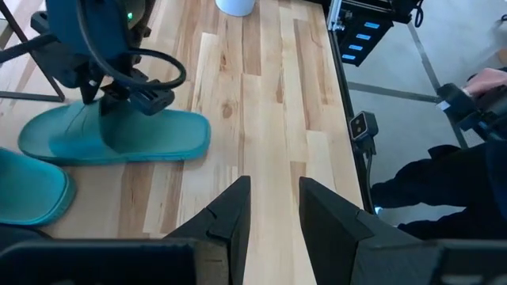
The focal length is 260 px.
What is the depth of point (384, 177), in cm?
146.2
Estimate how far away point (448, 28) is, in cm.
246.0
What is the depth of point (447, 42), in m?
2.324
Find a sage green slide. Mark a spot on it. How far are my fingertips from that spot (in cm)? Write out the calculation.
Where the fingertips would meet: pixel (279, 189), depth ≈ 11.0 cm
Sage green slide: pixel (37, 188), depth ≈ 34.2 cm
Forward = object depth − fingertip depth = 34.2 − 11.0 = 23.2 cm
Right of the fingertips ≈ -30.4 cm
Down from the fingertips ≈ 4.0 cm
Total distance = √(forward² + right² + down²) = √(23.2² + (-30.4)² + 4.0²) = 38.4 cm
